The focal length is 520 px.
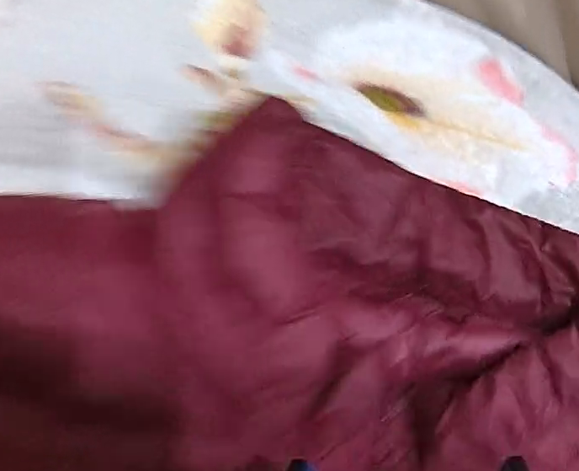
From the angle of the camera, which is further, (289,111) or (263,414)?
(289,111)

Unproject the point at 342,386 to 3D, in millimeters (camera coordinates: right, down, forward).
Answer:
(17, 48, 162)

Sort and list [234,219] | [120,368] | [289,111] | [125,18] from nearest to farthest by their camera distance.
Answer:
1. [120,368]
2. [234,219]
3. [289,111]
4. [125,18]

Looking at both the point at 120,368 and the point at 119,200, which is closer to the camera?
the point at 120,368

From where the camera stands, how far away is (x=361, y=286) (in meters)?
0.183

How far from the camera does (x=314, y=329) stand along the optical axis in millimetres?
167

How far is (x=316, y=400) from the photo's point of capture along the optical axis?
0.515ft

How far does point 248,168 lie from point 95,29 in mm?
133

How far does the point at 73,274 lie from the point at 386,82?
0.661ft

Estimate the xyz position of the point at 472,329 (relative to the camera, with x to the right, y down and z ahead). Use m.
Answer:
(0.070, 0.035, 0.187)

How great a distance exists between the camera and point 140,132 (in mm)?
215

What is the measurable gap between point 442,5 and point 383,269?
0.218 m

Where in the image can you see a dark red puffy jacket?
[205, 394]

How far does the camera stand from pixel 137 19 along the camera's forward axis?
0.258 m

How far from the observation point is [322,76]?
0.896ft

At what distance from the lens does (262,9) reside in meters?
0.296

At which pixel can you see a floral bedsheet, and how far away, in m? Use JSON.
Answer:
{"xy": [12, 66], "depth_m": 0.213}

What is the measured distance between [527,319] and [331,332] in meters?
0.089

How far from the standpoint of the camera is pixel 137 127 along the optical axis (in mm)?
217
